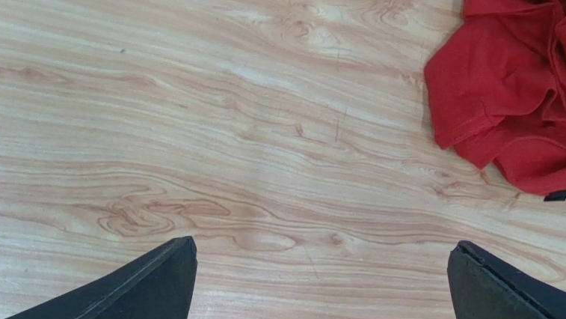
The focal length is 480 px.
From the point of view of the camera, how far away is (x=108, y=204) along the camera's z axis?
315 millimetres

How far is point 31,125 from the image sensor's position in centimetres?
31.0

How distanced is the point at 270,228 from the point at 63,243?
0.13 metres

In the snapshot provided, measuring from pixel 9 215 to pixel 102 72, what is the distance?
0.10m

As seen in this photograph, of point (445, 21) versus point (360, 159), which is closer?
point (360, 159)

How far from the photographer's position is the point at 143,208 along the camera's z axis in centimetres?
32.0

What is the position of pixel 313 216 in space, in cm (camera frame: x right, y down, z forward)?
(2.3, 4.1, 34.9)

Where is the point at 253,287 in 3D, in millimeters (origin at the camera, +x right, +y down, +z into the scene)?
(-20, 89, 332)

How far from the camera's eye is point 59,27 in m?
0.32

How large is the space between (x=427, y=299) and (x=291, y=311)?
111mm

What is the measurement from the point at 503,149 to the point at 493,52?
7.8cm

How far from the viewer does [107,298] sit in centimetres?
10.0

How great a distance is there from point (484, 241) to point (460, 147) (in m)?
0.09

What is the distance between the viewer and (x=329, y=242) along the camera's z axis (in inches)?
13.77

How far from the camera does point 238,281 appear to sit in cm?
32.9

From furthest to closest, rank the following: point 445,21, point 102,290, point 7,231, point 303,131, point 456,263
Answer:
point 445,21 > point 303,131 > point 7,231 > point 456,263 > point 102,290

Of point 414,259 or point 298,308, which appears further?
point 414,259

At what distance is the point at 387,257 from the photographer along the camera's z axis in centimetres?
36.0

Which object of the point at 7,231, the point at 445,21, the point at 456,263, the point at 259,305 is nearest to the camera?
the point at 456,263

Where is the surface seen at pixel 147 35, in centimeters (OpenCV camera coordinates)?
(-8.9, -8.1, 33.5)

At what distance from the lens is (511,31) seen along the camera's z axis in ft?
1.25

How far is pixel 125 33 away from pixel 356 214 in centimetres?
20.2

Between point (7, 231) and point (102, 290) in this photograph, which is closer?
point (102, 290)
